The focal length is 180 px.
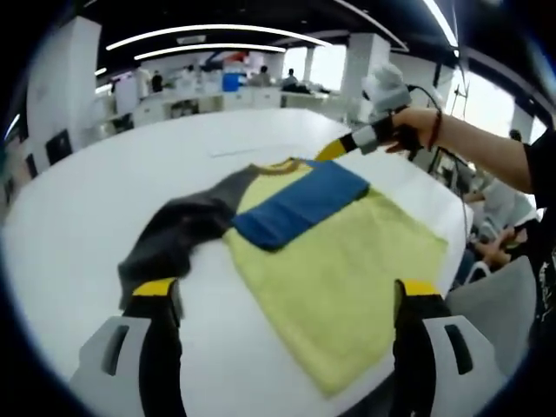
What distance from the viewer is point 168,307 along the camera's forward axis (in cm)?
6.7

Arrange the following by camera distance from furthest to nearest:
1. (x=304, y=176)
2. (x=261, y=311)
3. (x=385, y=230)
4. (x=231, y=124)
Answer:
1. (x=231, y=124)
2. (x=304, y=176)
3. (x=385, y=230)
4. (x=261, y=311)

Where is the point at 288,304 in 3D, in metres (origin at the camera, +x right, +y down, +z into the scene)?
(0.005, 0.117, 0.193)

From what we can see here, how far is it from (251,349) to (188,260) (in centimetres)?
13.9

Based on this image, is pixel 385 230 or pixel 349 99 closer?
pixel 385 230

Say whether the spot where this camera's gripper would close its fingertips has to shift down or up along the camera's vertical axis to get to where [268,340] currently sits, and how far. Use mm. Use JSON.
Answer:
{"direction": "down", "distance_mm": 93}

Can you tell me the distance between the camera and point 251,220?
11.17 inches

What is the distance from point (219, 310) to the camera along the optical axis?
0.573 feet

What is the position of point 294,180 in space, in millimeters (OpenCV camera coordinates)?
(20, -51, 398)

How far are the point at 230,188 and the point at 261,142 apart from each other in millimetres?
283

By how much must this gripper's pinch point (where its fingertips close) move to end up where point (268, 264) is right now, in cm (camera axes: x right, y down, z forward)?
(-2.0, 2.9, 11.0)

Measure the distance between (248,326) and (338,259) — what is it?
15.4cm

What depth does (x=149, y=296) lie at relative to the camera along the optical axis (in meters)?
0.068

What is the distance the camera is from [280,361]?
0.449 feet

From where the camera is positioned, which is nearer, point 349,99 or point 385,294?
point 385,294

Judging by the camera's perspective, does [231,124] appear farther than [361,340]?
Yes

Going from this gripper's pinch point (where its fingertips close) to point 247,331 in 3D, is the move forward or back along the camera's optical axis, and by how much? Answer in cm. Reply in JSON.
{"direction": "forward", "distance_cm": 3.7}

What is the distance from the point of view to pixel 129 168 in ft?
1.281

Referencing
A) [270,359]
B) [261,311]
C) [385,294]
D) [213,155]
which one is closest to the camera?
[270,359]

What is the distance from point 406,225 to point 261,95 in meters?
2.444

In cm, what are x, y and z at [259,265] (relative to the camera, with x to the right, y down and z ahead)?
(-3.3, 8.0, 23.1)

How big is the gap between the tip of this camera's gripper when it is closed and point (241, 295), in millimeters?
103

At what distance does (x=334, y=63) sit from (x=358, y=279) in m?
6.232

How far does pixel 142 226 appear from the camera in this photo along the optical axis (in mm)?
248

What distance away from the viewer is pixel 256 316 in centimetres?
17.7

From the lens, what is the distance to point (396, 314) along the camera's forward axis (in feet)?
0.250

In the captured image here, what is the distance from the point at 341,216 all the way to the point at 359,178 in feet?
0.475
